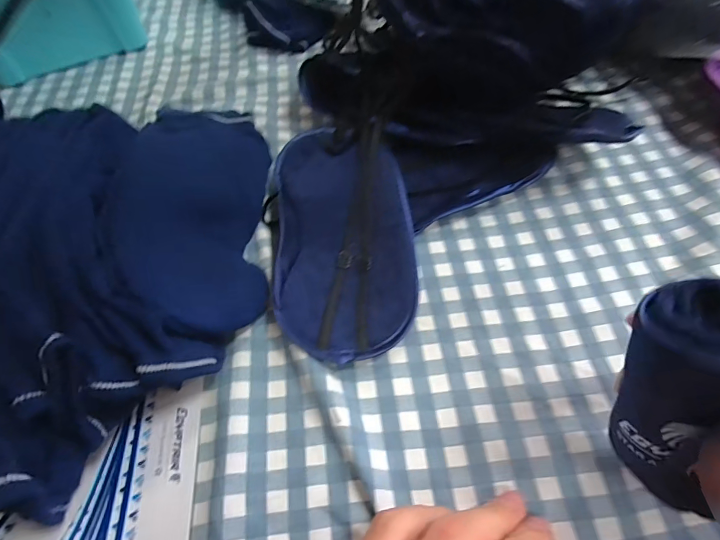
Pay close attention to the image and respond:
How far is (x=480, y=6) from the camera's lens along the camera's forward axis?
281mm

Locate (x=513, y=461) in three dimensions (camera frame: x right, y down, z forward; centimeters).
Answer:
(7.6, 9.4, 19.5)

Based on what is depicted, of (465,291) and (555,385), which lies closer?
(555,385)

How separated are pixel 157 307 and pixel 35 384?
0.055 metres

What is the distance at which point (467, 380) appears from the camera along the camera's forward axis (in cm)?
21.9

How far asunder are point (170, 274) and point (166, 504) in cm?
11.5

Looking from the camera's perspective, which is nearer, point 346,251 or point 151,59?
point 346,251

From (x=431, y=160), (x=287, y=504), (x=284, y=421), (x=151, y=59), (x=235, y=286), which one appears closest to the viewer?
(x=287, y=504)

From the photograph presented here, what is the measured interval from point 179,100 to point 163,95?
0.021m

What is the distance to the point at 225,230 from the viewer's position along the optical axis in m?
0.261

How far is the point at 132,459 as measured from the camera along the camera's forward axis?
0.672 ft

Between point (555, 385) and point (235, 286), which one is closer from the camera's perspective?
point (555, 385)

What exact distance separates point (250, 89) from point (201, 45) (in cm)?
11.4

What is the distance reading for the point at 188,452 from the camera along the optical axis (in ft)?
0.679

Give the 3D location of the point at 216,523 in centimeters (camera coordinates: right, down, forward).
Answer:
(-6.6, 11.7, 18.3)

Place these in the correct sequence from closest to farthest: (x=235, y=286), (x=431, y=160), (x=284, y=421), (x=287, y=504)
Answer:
(x=287, y=504)
(x=284, y=421)
(x=235, y=286)
(x=431, y=160)

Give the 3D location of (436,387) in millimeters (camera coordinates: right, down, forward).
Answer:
(42, 65, 218)

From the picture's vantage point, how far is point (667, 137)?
312mm

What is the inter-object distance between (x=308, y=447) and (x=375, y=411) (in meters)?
0.039

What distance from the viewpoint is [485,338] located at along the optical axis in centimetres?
23.2

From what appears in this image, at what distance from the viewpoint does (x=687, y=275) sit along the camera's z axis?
0.792 feet

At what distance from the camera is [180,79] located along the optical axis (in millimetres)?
397

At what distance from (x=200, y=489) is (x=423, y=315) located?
0.494ft
